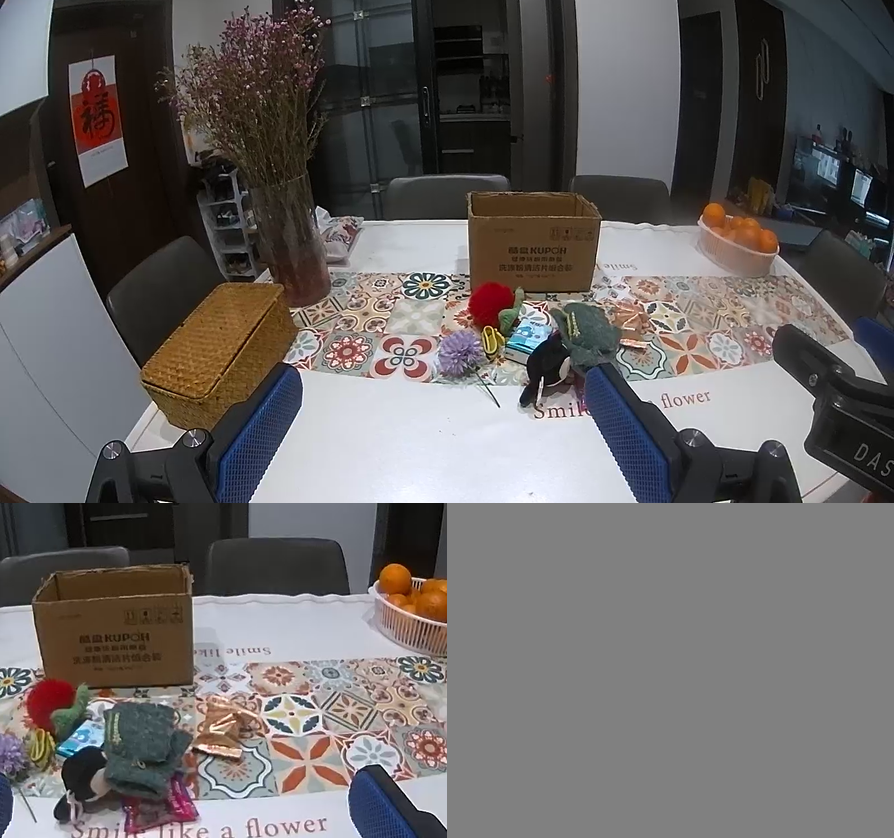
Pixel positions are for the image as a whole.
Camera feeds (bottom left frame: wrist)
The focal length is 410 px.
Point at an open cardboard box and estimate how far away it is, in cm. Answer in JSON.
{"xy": [117, 625], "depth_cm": 57.1}
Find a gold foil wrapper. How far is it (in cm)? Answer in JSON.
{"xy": [222, 728], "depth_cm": 49.3}
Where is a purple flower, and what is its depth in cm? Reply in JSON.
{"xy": [2, 751], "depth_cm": 43.5}
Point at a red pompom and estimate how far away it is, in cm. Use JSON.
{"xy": [48, 700], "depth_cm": 50.8}
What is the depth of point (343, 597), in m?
0.926
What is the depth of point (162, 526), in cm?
352.9
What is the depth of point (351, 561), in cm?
171.0
